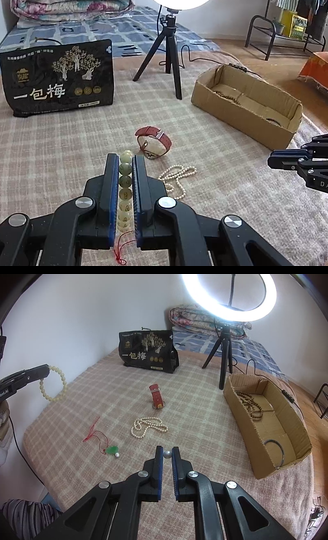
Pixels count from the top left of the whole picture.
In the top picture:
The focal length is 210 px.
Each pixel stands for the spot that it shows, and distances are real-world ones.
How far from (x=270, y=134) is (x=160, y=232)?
1.343 ft

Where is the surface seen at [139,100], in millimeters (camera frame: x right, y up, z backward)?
(-57, 78, -503)

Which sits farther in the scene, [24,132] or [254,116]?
[254,116]

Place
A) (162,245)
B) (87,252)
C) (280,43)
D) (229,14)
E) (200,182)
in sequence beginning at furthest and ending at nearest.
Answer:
(280,43)
(229,14)
(200,182)
(87,252)
(162,245)

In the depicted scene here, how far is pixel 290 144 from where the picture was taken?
1.508 feet

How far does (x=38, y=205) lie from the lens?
0.876 ft

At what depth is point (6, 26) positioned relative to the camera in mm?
834

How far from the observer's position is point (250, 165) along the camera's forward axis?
39.7 cm

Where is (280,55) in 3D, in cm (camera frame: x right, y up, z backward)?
(138.1, 81.4, -209.2)

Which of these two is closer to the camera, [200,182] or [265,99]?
[200,182]

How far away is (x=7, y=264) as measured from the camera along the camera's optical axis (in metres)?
0.040

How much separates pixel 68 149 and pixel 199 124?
275 mm

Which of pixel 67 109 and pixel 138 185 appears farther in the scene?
pixel 67 109

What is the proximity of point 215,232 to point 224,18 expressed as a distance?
7.782 ft

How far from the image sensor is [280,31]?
1840 millimetres

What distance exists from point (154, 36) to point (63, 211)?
99.0cm

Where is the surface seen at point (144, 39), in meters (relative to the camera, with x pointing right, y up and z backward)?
(-0.076, 0.413, -0.889)

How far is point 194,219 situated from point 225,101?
0.398 m

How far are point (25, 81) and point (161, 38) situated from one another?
0.333 meters

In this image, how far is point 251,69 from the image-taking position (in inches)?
63.98

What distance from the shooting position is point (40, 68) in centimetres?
35.9

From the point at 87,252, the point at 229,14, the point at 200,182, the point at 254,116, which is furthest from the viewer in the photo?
the point at 229,14

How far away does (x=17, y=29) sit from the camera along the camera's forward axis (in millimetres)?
879
